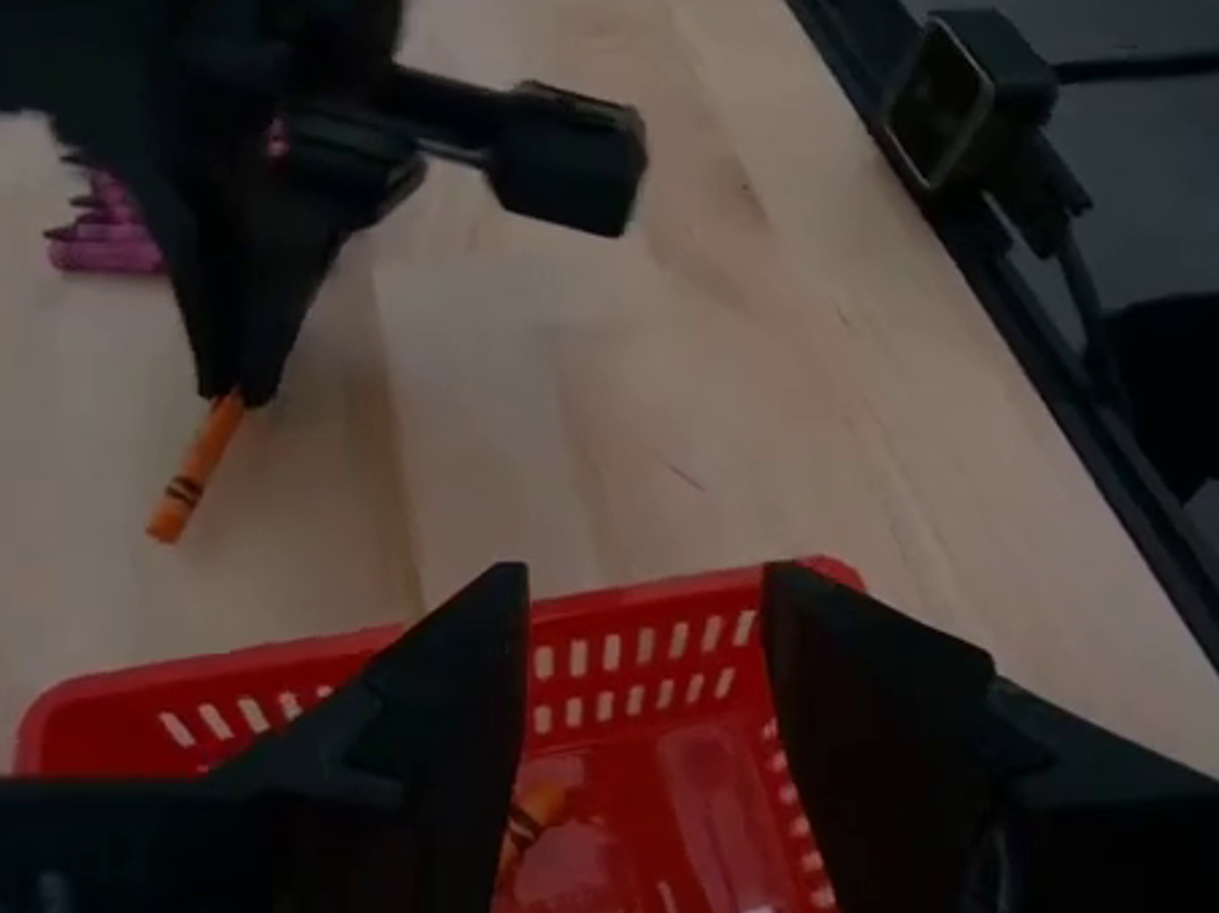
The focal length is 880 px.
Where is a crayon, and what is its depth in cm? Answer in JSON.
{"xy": [182, 492], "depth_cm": 22.5}
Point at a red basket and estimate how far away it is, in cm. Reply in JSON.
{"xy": [679, 844], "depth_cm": 19.6}
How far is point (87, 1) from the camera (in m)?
0.133
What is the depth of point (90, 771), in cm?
15.9
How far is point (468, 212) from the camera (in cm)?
30.3
